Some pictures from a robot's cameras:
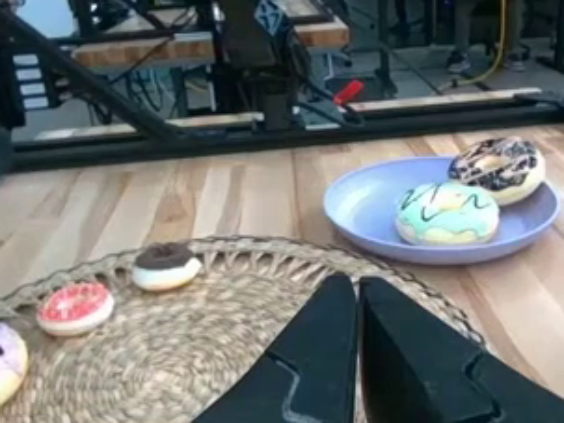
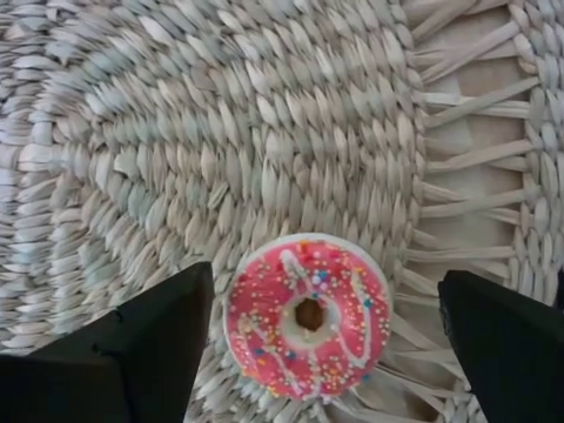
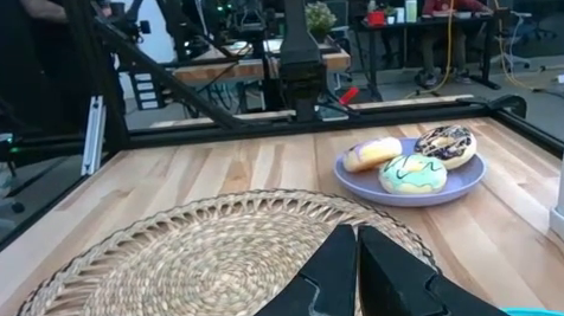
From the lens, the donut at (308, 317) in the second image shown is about 10.9 cm away.
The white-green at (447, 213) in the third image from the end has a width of 8.0 cm.
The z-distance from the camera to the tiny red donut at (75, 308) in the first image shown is 40.4 cm.
